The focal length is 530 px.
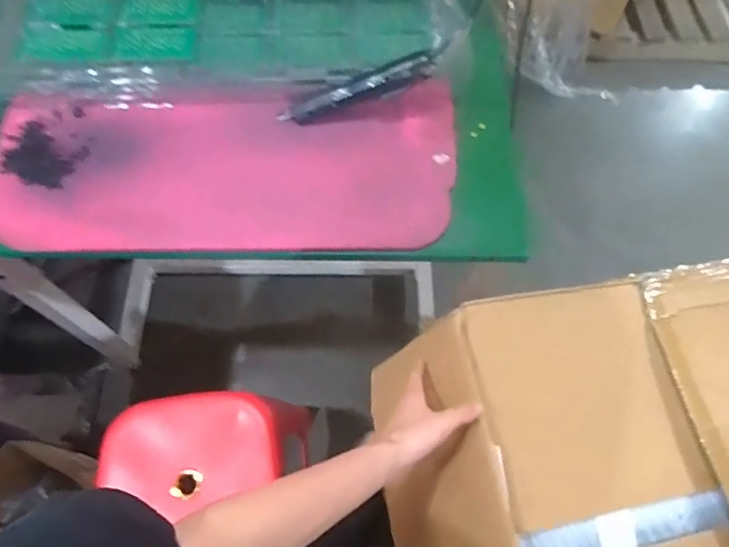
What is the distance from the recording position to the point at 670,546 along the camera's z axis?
0.571 meters

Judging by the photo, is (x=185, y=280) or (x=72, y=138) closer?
(x=72, y=138)

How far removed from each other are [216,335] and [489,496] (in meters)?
1.008

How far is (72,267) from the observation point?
1485mm

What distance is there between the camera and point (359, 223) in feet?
2.345

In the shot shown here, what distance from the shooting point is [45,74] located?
71.4cm

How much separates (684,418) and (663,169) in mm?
1336

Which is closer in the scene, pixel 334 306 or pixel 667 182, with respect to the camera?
pixel 334 306

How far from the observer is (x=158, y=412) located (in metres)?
0.875

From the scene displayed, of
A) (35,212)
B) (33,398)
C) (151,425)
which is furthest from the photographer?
(33,398)

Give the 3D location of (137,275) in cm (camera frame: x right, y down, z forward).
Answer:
(-59.1, 0.4, 137.4)

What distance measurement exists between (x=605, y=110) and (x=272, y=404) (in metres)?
1.392

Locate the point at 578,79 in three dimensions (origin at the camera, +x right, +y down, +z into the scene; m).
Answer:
(0.674, -0.610, 1.661)

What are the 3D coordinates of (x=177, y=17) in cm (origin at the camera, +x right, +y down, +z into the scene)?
(-26.0, -35.7, 73.5)

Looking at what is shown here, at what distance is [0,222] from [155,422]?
0.389 meters

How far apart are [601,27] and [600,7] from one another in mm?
92

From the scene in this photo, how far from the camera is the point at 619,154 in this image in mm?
1756

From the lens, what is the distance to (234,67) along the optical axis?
0.737m

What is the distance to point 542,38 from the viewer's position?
1.560 meters

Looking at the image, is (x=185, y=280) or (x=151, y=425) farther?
(x=185, y=280)

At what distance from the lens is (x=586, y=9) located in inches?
59.41

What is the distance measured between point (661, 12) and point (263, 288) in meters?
1.582

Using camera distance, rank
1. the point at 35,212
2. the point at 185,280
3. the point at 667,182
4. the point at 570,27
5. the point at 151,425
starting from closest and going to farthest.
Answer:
the point at 35,212 < the point at 151,425 < the point at 185,280 < the point at 570,27 < the point at 667,182
